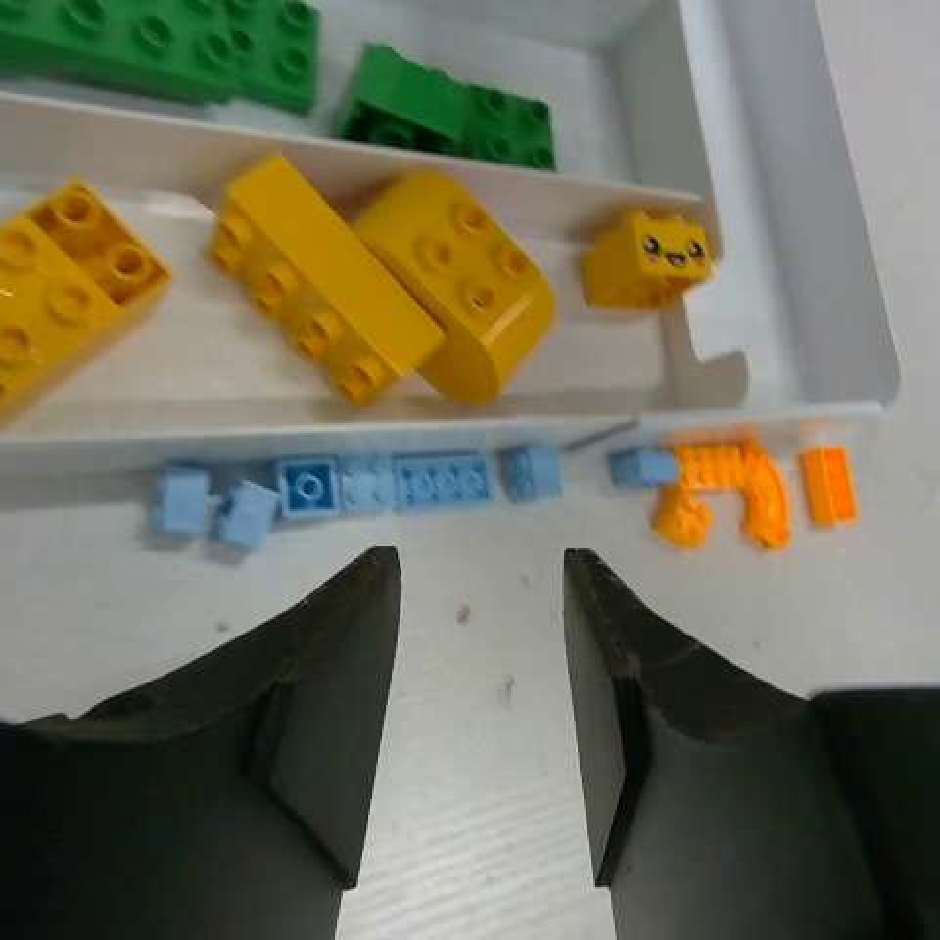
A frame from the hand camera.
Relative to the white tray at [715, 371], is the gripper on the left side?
Yep.
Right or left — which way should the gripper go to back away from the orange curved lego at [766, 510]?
Left.
